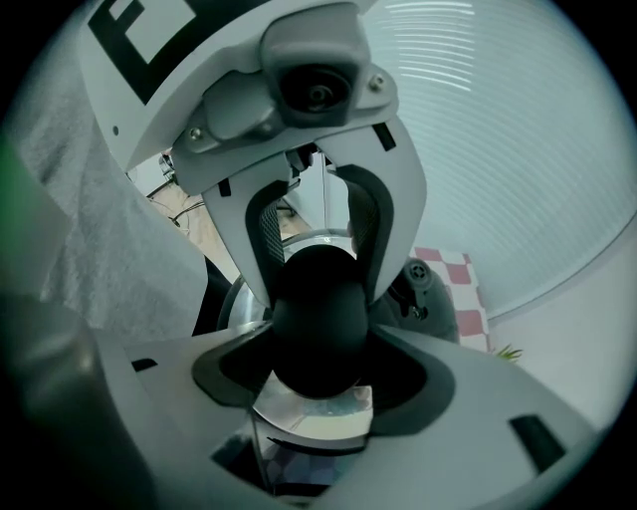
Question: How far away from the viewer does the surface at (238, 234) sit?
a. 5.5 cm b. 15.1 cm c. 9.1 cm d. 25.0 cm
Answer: c

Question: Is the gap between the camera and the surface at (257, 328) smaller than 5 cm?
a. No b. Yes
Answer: a

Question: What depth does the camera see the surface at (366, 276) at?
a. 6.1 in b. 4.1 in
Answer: b

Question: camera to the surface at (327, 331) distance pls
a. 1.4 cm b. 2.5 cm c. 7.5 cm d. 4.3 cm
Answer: c

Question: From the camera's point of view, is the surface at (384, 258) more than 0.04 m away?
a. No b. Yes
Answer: b

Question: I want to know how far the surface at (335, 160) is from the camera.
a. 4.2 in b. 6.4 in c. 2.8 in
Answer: c

